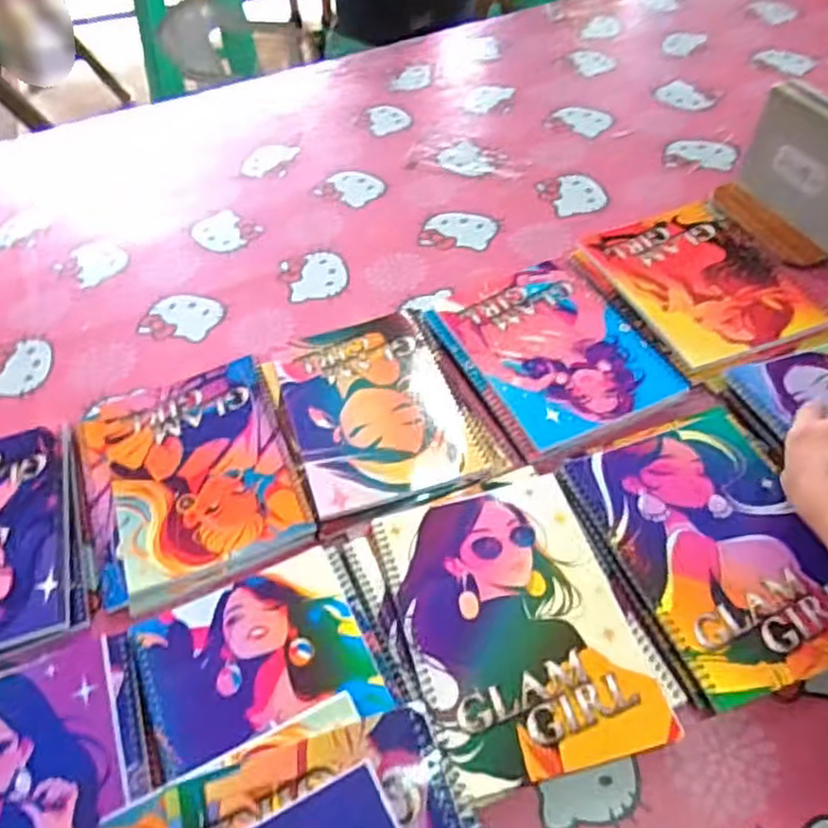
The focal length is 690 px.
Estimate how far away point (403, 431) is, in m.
0.607
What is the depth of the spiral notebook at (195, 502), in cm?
58.8
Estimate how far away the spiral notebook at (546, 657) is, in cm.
47.9
